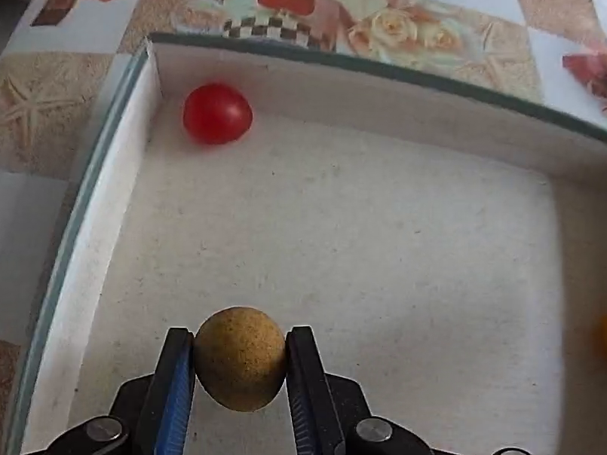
- Before I do anything, I need to know how wide the red cherry tomato at (217, 113) is. Use millimetres. Just the number.
= 24
- the depth at the red cherry tomato at (217, 113)? Use millimetres. Just the number.
= 155
